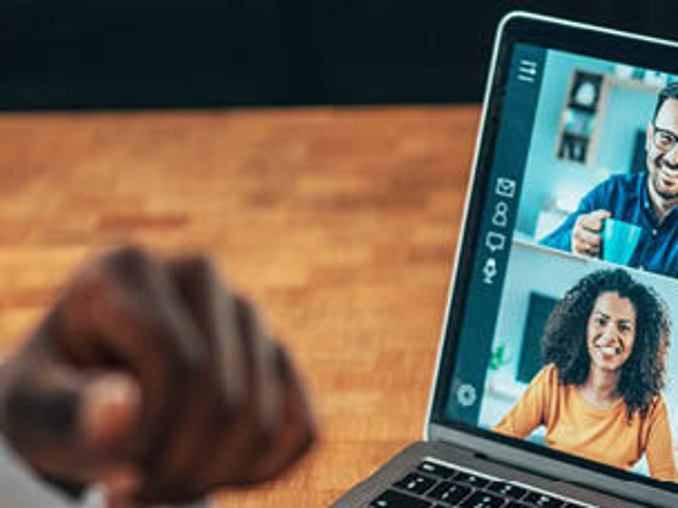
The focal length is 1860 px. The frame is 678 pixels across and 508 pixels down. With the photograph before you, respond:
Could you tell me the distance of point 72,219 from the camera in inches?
57.8

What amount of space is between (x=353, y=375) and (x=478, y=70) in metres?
1.73

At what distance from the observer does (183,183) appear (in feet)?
4.94

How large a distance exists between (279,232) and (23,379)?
0.69 metres

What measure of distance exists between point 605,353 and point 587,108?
138mm

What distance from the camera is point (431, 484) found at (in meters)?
1.03

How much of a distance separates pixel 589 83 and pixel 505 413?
7.5 inches

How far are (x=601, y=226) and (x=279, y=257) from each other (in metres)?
0.40

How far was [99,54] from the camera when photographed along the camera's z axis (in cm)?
298

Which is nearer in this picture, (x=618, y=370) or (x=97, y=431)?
(x=97, y=431)

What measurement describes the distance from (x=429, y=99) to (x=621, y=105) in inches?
74.8

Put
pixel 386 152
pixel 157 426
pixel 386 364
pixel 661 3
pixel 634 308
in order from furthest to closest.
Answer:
pixel 661 3 > pixel 386 152 > pixel 386 364 > pixel 634 308 > pixel 157 426

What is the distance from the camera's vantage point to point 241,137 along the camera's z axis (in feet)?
5.19

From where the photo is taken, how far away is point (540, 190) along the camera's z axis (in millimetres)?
1054

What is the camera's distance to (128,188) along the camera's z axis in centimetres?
151

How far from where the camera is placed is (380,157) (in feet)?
5.03

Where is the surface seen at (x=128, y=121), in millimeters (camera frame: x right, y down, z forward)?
(-185, -116, 1626)

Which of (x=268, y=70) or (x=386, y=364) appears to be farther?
(x=268, y=70)

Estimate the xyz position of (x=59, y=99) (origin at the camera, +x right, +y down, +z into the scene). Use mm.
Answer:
(-450, -249, 2981)

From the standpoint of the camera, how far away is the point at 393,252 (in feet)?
4.54

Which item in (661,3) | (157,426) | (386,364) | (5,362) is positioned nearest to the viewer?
(157,426)

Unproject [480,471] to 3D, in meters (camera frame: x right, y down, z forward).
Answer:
(0.08, 0.12, 1.04)

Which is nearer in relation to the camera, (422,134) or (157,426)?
(157,426)
